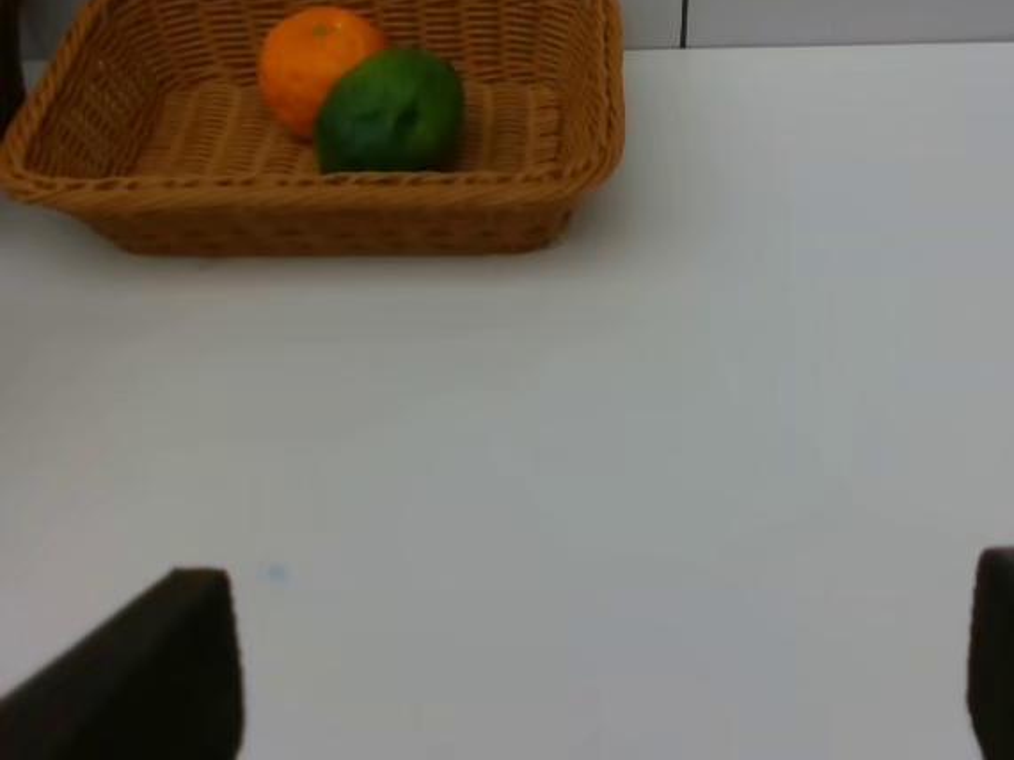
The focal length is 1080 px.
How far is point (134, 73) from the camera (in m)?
0.63
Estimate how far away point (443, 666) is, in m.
0.40
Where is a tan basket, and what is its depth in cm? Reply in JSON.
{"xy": [602, 68], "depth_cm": 56.5}
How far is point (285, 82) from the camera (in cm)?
57.5
